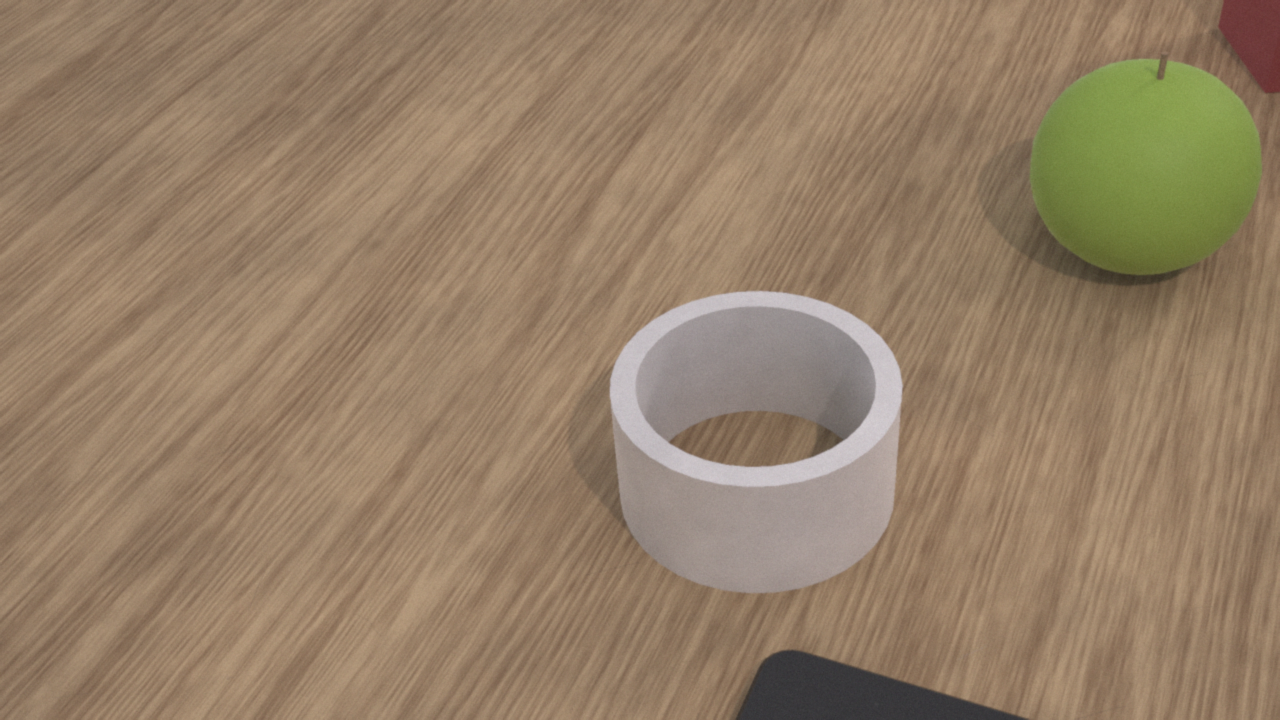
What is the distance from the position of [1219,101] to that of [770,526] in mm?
237

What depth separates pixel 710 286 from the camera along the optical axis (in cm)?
58.4

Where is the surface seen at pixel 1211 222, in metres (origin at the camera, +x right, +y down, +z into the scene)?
(0.205, -0.049, 0.531)

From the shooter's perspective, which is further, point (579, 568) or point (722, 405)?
point (722, 405)

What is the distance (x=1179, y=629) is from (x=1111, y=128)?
0.184 m

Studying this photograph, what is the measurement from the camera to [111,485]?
0.520m

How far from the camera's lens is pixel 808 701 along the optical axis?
0.424 m

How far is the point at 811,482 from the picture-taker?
0.436 m

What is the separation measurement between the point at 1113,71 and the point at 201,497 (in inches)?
14.28

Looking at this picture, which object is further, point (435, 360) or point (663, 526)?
point (435, 360)

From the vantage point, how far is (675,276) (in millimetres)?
590

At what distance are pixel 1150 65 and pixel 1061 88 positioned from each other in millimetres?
134

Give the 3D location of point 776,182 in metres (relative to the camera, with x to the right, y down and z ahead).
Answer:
(0.059, -0.076, 0.636)

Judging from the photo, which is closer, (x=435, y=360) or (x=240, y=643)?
(x=240, y=643)

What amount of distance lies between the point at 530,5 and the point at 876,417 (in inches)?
15.71

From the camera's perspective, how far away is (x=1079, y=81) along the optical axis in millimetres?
556

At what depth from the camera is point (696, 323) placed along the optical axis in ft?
1.629

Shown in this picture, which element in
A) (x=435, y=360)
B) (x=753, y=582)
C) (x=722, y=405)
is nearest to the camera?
(x=753, y=582)

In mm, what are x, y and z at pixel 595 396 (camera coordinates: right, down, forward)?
(-16, 13, 540)

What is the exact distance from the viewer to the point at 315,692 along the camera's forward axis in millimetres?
447

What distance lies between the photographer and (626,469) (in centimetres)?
46.7

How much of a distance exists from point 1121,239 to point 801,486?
7.14 inches

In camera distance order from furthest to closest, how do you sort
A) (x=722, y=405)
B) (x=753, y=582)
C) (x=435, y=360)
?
(x=435, y=360)
(x=722, y=405)
(x=753, y=582)
